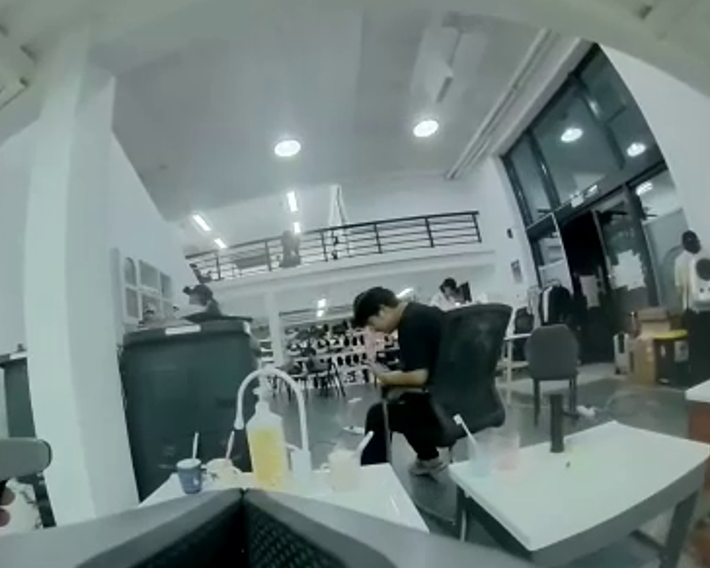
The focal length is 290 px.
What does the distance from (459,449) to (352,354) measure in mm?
4412

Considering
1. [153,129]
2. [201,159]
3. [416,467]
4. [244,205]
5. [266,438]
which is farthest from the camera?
[244,205]

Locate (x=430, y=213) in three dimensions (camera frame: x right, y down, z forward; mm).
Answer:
(1711, -1581, 7070)

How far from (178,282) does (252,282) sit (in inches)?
119.72

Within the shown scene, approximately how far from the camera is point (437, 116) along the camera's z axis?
5.774 metres

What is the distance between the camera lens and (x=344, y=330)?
6.494m

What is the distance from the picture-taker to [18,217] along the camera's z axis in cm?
102.2

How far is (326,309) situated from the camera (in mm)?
6591

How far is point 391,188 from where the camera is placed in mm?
7093

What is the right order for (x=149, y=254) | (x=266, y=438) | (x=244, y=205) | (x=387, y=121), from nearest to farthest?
(x=266, y=438) < (x=149, y=254) < (x=387, y=121) < (x=244, y=205)

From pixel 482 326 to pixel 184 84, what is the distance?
198.04 inches

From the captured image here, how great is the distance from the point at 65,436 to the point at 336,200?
6.917m

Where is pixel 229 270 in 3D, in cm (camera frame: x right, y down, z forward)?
(-275.0, -38.3, 624.3)

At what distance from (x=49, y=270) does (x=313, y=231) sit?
6239mm

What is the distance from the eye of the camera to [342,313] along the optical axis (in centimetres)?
665.0

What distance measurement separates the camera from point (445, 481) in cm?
159.5

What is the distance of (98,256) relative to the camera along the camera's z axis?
79.4cm

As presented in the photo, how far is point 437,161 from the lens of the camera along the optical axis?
7091 millimetres

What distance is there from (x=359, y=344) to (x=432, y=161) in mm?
4474

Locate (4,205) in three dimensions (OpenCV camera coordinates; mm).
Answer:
(-1916, -617, 948)

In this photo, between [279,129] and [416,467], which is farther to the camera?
[279,129]

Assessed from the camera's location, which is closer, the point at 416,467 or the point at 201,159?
the point at 416,467

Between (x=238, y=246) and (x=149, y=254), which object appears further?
(x=238, y=246)
